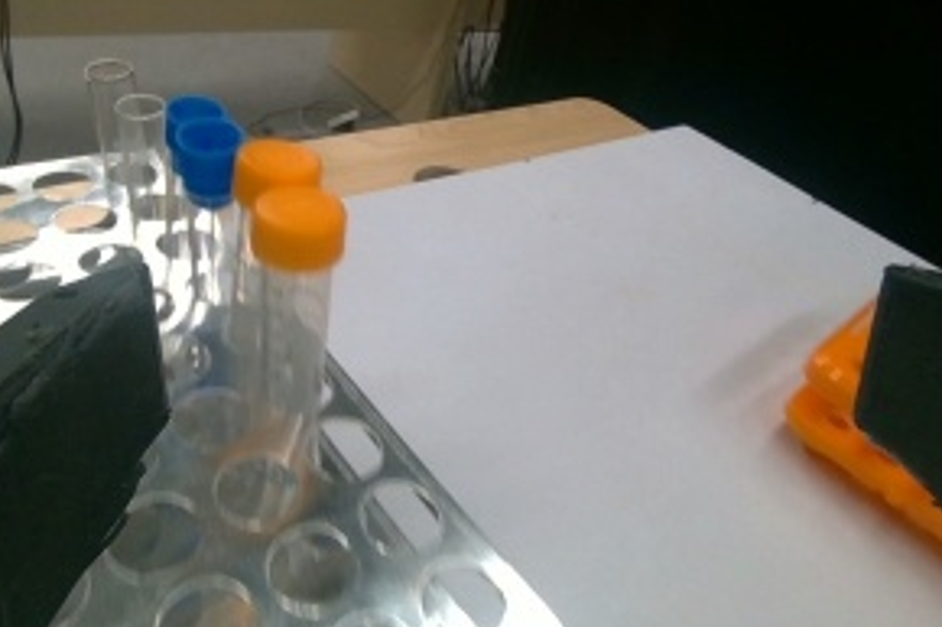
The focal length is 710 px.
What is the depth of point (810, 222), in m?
0.500
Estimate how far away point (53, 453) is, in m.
0.067
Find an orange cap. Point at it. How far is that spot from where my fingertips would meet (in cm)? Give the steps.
Where the fingertips would meet: pixel (496, 288), depth ≈ 11.2 cm
Orange cap: pixel (300, 212), depth ≈ 15.3 cm
Forward = object depth - fingertip depth = 15.3 - 11.2 = 4.1 cm
Right of the fingertips ≈ -3.9 cm
Down from the fingertips ≈ -1.6 cm
Total distance = √(forward² + right² + down²) = √(4.1² + (-3.9)² + (-1.6)²) = 5.9 cm
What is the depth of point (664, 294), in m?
0.392
